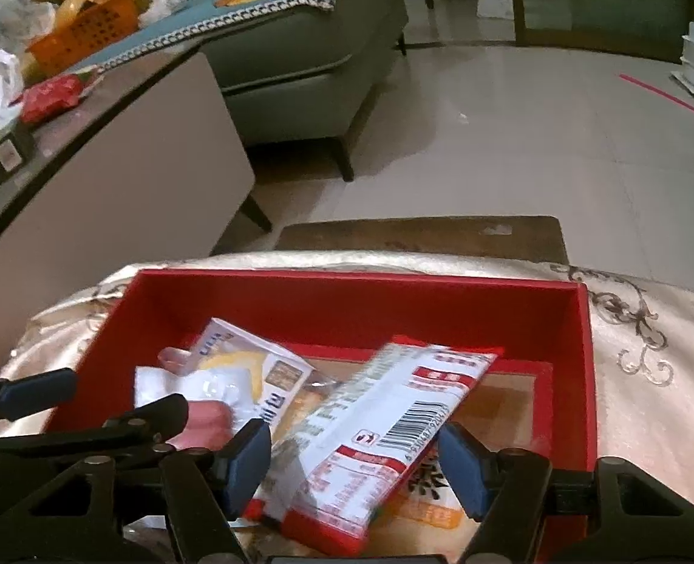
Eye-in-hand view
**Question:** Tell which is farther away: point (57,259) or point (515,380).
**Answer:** point (57,259)

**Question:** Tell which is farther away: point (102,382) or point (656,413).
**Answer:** point (102,382)

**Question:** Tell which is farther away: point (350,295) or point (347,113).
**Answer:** point (347,113)

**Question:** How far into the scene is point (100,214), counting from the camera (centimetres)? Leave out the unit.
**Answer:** 48.0

